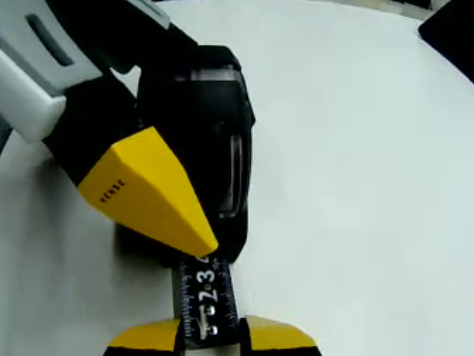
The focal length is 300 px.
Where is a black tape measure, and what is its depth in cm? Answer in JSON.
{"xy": [206, 301], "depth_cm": 11.8}
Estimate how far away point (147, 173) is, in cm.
9.1
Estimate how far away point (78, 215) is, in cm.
16.3
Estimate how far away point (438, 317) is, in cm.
11.2
